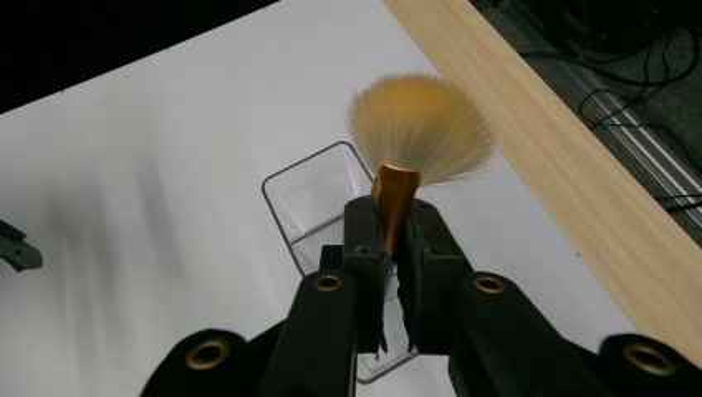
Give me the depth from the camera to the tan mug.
I can't find the tan mug in this picture.
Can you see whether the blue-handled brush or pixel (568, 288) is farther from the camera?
This photo doesn't show any blue-handled brush.
